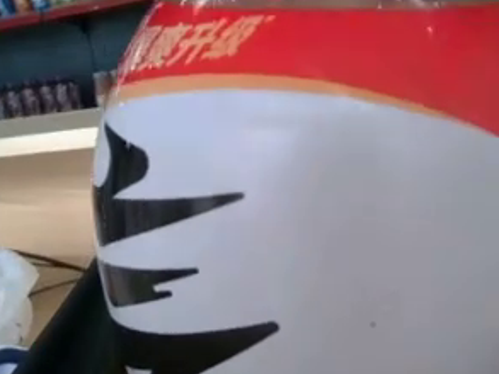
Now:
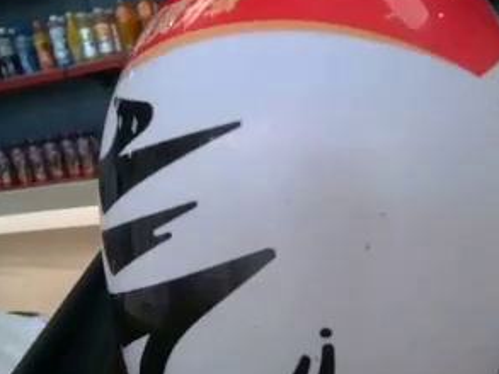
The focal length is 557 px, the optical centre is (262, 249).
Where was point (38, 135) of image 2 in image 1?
[16, 80]
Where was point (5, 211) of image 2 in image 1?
out of view
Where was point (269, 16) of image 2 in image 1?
moved
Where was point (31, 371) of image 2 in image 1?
on the gripper
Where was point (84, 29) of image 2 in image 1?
out of view
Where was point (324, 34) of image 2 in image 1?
moved
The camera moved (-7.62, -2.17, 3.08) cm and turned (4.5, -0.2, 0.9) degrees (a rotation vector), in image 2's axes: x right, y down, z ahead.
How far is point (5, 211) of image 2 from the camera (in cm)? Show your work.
In image 1: out of view, so can't triangulate
Estimated depth: about 54.5 cm
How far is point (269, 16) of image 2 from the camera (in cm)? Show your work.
In image 1: it moved, so can't triangulate
Estimated depth: about 6.5 cm
